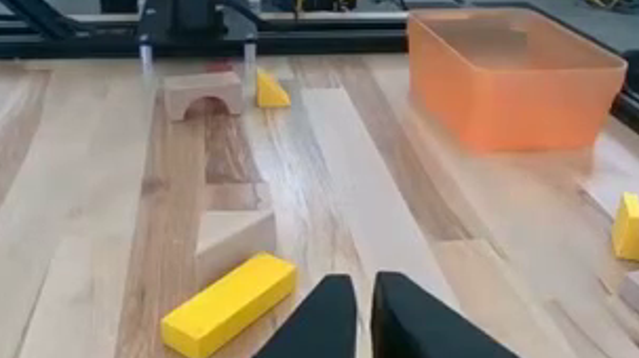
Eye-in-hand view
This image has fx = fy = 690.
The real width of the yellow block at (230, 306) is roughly 2.9 centimetres.
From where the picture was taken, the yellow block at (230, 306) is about 33.1 centimetres away.
